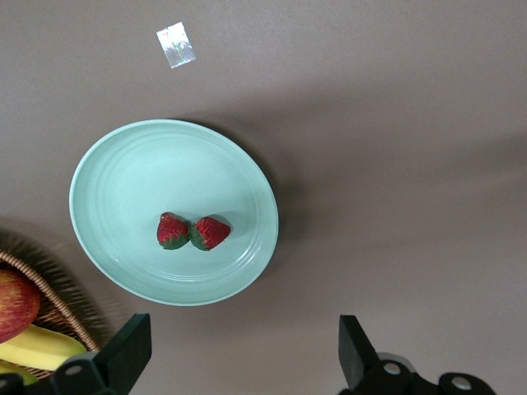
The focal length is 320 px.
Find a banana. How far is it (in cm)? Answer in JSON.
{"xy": [37, 349], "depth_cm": 34.4}
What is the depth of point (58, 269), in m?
0.357
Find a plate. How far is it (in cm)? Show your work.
Pixel: (132, 176)
Edges: (70, 212), (277, 212)
Size in the image = 277 - 70 = 207 px
True size: about 19.5 cm
Depth = focal length * true size / size in the image = 320 * 19.5 / 207 = 30.1 cm
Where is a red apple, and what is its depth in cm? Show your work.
Pixel: (12, 301)
Edges: (20, 274), (20, 332)
Size in the image = 332 - 274 = 58 px
True size: about 5.8 cm
Depth = focal length * true size / size in the image = 320 * 5.8 / 58 = 32.0 cm
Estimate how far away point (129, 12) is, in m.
0.258
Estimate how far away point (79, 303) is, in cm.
37.6
